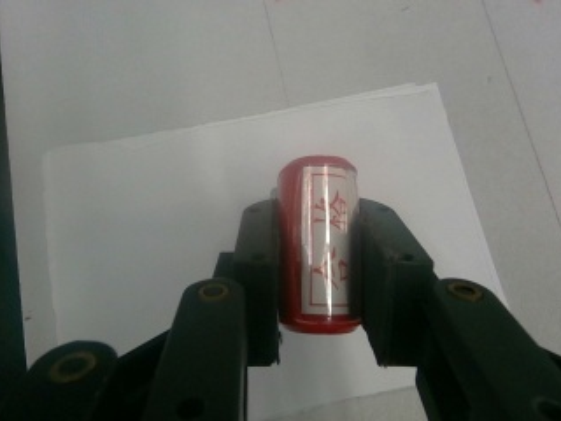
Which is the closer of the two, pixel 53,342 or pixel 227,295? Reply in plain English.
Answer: Of pixel 53,342 and pixel 227,295, the one in front from the camera's view is pixel 227,295.
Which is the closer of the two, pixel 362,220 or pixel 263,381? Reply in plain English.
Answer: Of pixel 362,220 and pixel 263,381, the one in front from the camera's view is pixel 362,220.
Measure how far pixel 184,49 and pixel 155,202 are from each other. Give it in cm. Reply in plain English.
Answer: The distance of pixel 184,49 from pixel 155,202 is about 6.3 cm.
